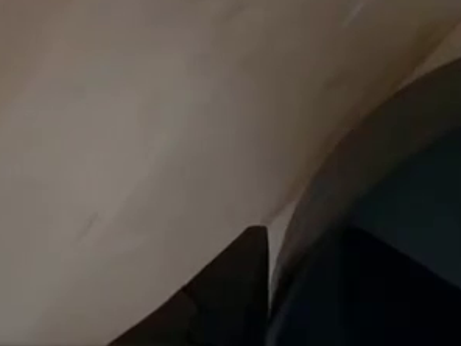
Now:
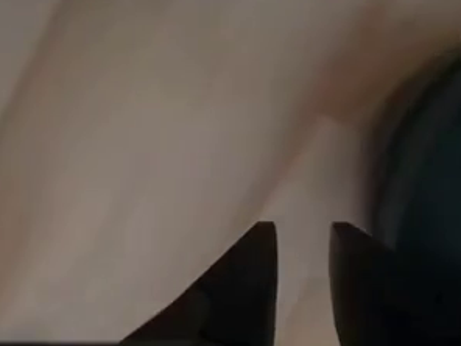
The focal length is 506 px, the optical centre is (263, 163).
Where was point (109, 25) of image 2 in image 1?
out of view
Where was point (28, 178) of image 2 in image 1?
out of view
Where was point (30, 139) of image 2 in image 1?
out of view
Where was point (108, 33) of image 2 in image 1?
out of view
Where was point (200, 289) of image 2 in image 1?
on the gripper
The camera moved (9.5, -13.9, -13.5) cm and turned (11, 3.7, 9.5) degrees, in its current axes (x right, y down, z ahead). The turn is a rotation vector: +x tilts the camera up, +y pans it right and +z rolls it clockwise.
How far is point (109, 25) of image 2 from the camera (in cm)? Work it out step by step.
Same point in image 1: out of view, so can't triangulate
Depth by eye ≈ 23.2 cm
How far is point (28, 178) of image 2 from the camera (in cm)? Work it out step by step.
Same point in image 1: out of view, so can't triangulate
Depth by eye ≈ 24.6 cm
